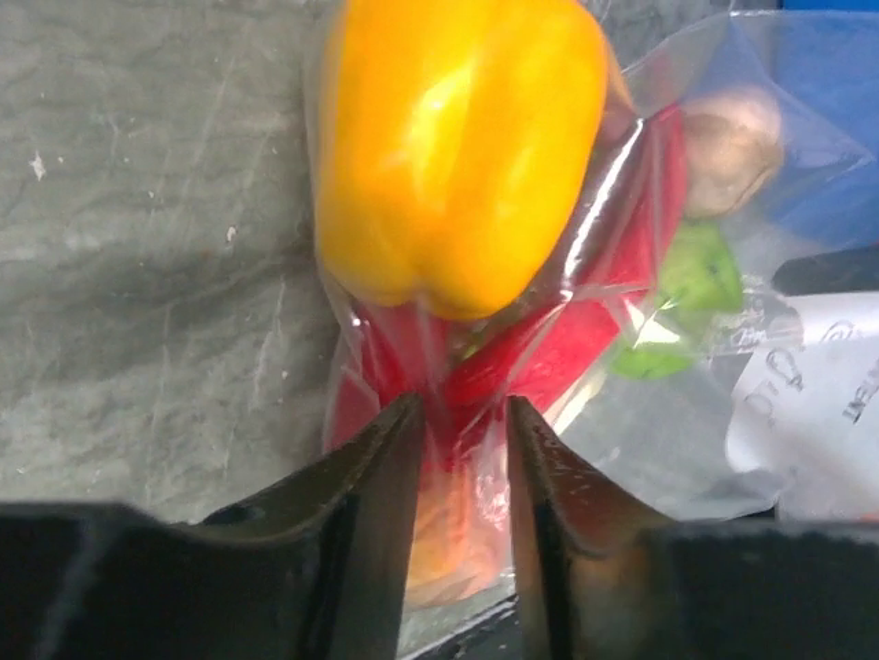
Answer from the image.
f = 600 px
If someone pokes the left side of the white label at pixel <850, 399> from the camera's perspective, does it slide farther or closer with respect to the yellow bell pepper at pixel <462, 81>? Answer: farther
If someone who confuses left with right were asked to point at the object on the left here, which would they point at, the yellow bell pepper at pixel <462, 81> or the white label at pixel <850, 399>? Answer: the white label
